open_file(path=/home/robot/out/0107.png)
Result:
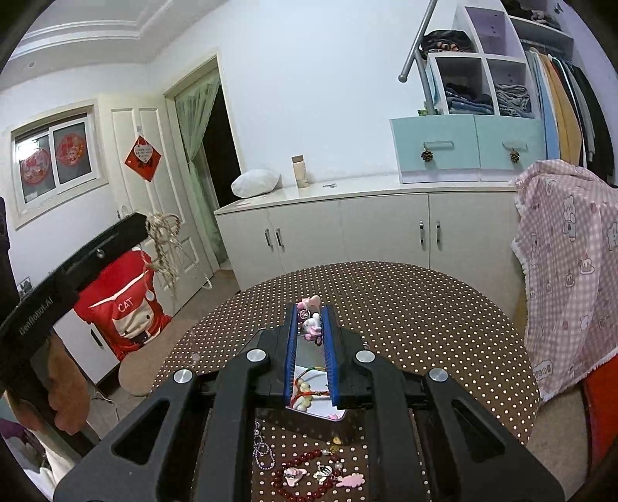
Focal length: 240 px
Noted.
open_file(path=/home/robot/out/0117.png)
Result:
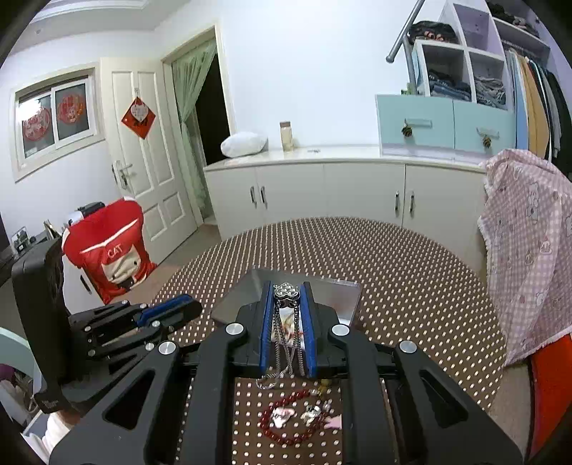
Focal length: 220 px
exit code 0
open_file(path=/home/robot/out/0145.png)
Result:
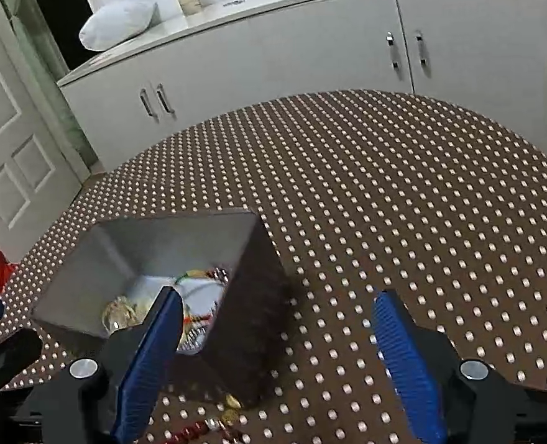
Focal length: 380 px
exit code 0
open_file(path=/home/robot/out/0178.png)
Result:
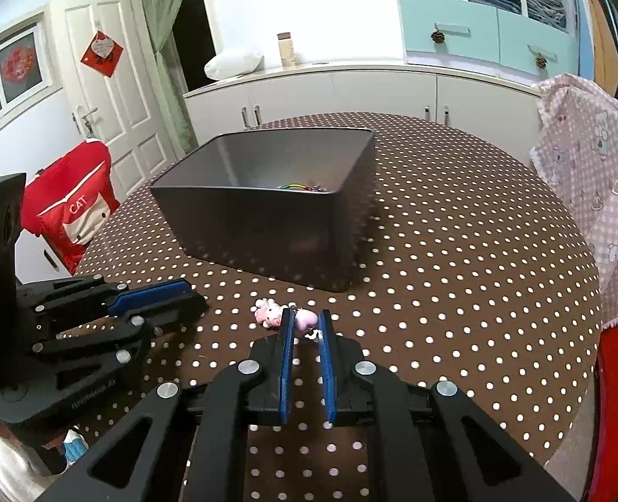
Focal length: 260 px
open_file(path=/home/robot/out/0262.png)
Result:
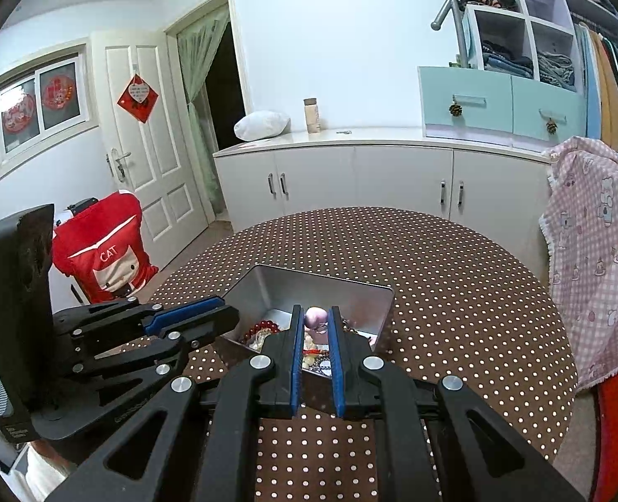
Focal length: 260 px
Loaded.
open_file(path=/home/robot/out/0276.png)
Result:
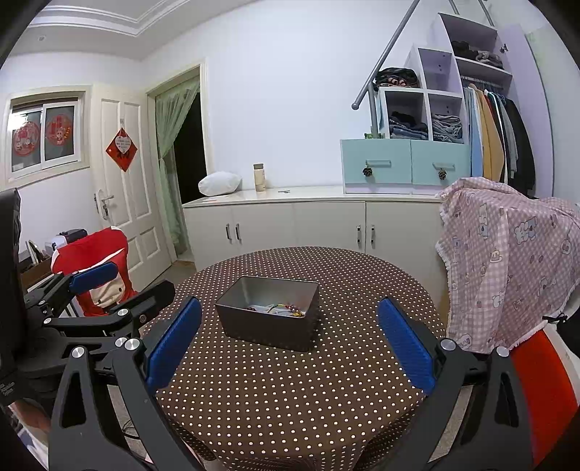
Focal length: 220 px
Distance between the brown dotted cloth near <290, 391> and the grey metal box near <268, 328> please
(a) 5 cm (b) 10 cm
(b) 10 cm
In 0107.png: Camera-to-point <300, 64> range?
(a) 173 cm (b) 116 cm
(b) 116 cm
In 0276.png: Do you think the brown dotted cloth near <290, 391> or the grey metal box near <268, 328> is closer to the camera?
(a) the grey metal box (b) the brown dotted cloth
(b) the brown dotted cloth
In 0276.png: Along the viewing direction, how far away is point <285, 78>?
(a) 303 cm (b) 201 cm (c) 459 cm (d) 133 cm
(d) 133 cm
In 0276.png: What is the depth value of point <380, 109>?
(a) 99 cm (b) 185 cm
(a) 99 cm
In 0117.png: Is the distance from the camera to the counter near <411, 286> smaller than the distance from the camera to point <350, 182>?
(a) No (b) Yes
(b) Yes
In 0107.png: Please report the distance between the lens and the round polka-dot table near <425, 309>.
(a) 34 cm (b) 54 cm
(a) 34 cm
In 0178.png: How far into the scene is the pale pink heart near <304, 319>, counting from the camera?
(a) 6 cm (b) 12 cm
(b) 12 cm
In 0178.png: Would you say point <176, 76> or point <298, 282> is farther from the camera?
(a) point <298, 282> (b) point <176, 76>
(b) point <176, 76>
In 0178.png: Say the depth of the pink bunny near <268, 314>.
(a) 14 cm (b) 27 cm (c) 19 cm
(a) 14 cm
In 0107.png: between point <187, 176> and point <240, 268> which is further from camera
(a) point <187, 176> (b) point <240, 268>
(a) point <187, 176>
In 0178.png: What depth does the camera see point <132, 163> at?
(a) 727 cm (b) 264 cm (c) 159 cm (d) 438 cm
(c) 159 cm
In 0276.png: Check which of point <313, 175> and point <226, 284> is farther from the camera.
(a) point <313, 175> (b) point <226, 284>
(a) point <313, 175>
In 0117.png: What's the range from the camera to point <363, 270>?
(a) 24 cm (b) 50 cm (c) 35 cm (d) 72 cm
(c) 35 cm
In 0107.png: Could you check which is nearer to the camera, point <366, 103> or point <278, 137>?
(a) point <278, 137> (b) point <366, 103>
(b) point <366, 103>
